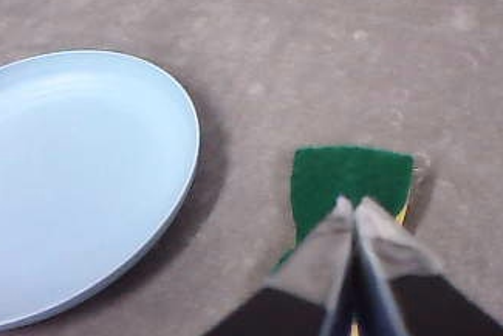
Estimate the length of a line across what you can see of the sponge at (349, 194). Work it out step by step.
Physical size ≈ 6.4 cm
Endpoints: (290, 194), (410, 194)
Apparent size = 410 - 290 = 120 px
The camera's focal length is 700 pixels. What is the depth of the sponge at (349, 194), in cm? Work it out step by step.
Distance = focal length * physical size / apparent size = 700 * 6.4 / 120 = 37.3 cm
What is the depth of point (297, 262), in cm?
10.3
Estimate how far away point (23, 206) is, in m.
0.41
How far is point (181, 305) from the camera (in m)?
0.36
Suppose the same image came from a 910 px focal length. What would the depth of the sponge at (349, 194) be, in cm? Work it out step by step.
Distance = focal length * physical size / apparent size = 910 * 6.4 / 120 = 48.5 cm
